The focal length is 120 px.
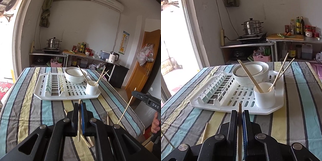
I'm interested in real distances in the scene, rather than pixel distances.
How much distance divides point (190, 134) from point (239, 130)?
0.299m

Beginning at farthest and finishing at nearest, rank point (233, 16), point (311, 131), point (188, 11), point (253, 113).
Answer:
point (233, 16)
point (188, 11)
point (253, 113)
point (311, 131)

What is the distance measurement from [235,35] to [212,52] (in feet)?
1.981

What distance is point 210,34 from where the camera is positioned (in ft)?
4.465

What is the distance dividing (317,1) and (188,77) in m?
2.974

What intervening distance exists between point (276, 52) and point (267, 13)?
675mm

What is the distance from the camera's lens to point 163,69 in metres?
3.214

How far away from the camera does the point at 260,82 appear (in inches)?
17.70

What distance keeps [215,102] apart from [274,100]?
21.0cm

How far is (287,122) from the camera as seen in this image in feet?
1.013

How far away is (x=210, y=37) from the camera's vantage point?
54.53 inches

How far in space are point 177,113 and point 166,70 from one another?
370.6cm

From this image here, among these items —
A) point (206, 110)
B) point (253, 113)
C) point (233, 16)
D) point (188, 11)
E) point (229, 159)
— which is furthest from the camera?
point (233, 16)

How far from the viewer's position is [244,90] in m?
0.493

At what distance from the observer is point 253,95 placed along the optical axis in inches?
17.55

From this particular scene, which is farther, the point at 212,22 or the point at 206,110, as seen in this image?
the point at 212,22

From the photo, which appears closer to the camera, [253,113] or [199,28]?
[253,113]

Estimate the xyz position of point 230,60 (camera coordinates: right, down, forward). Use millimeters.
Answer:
(-163, -300, 1722)

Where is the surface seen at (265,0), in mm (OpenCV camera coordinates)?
(364, -1181, 1386)

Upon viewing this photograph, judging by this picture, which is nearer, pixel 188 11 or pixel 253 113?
pixel 253 113

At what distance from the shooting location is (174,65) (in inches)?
134.05

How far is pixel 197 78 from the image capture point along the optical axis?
27.77 inches

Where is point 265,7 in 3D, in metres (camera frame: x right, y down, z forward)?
(0.359, -1.076, 1.452)
